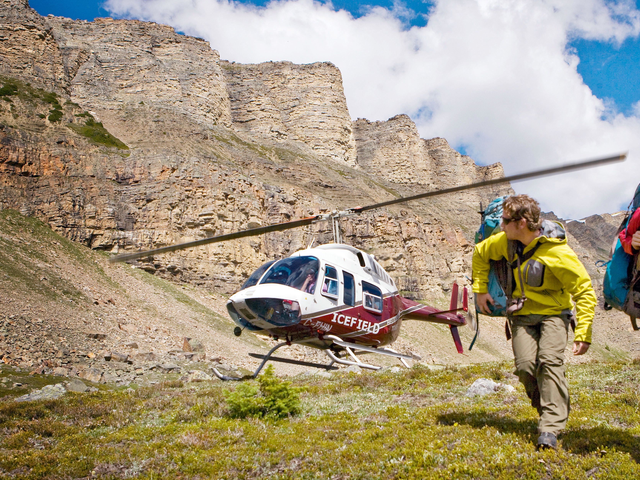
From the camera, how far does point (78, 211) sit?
139ft

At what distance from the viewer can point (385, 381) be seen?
11.6 meters

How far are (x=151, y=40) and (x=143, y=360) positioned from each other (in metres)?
71.4

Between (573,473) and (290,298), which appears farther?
(290,298)

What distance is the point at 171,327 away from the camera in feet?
106

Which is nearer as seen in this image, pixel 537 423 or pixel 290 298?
pixel 537 423

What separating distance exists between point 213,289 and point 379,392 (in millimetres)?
34597

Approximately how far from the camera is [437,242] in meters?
64.4

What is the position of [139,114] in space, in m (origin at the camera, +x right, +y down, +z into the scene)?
(-22.60, -15.88, 62.99)

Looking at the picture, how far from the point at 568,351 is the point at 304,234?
3818 centimetres

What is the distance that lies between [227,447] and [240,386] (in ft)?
10.3

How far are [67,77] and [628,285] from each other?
257 ft

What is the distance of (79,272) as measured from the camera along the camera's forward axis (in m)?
35.4

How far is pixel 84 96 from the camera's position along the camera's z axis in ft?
223

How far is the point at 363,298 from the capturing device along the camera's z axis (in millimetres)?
11531

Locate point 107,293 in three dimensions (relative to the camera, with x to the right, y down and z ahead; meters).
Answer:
(-14.61, 3.89, 33.84)

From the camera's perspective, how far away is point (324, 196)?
6023 centimetres

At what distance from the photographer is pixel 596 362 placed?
1459 cm

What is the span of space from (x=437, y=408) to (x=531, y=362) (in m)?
2.87

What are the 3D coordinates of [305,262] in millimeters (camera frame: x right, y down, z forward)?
(-284, 544, 10899)

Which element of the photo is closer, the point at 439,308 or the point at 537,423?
the point at 537,423

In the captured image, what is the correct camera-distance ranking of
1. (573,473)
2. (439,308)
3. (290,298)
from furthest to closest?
1. (439,308)
2. (290,298)
3. (573,473)

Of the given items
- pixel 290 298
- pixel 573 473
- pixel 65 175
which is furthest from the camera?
pixel 65 175
